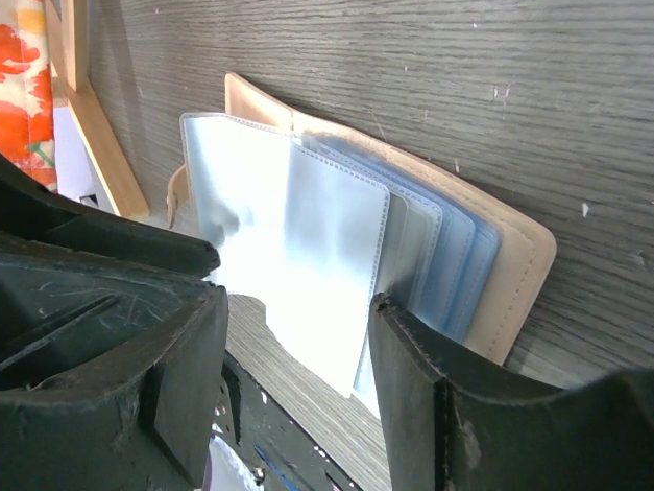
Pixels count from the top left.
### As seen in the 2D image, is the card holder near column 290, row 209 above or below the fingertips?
above

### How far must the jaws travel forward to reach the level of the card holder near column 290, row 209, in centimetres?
3.6

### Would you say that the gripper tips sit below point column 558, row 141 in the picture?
yes

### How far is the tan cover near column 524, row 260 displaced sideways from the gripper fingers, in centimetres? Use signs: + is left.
-5.8

